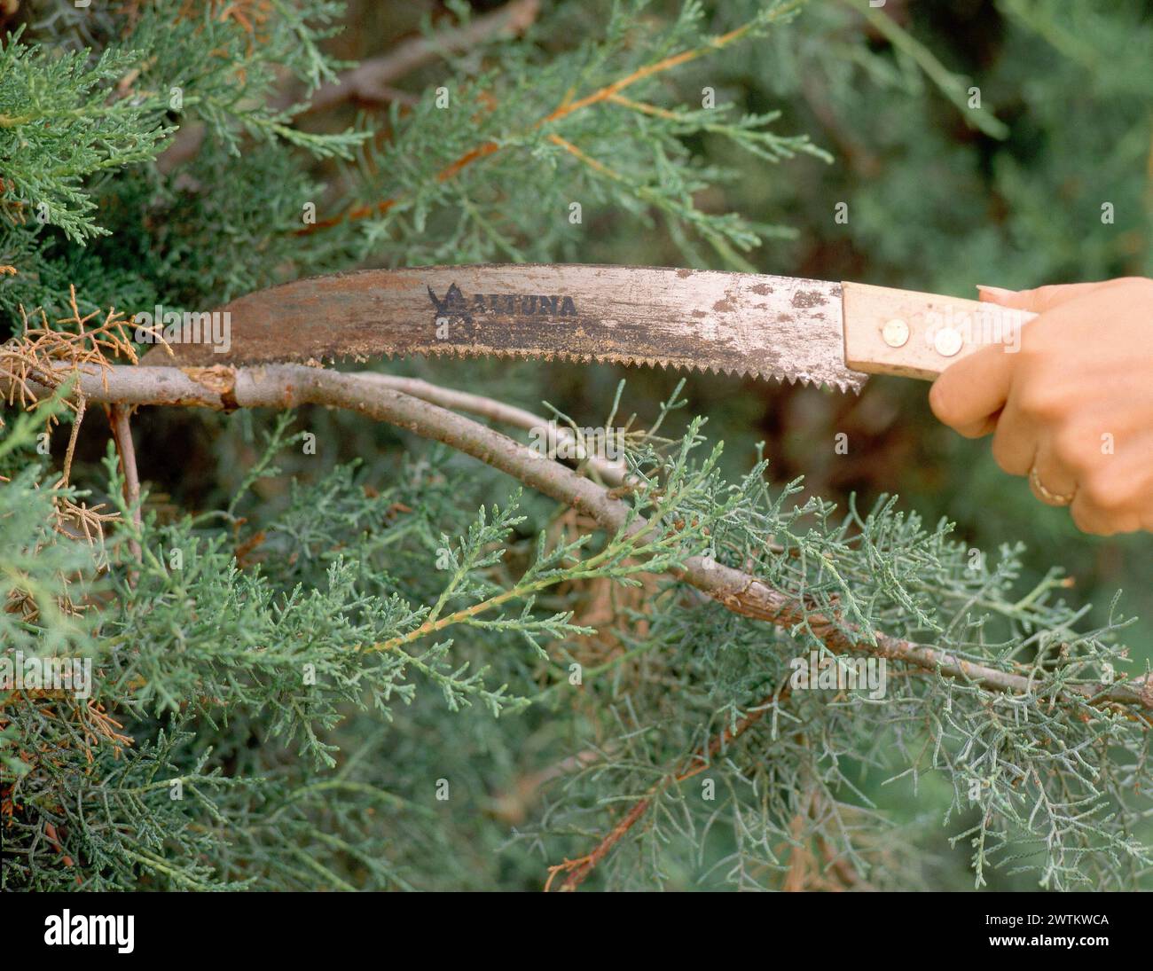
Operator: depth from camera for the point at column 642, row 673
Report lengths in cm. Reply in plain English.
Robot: It's about 64.0cm away.
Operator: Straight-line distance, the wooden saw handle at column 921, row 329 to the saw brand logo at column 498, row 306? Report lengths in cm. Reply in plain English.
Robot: That's roughly 14.9cm.
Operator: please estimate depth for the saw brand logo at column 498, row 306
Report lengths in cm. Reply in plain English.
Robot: Roughly 58.6cm.
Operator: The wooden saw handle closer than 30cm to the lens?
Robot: No.
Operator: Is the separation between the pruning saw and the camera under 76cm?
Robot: Yes.
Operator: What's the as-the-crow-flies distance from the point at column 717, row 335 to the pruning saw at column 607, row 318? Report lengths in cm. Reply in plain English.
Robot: Around 3.9cm, point to point.
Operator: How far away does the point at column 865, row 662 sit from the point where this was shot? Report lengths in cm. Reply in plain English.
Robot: The camera is 57.1cm from the point at column 865, row 662.
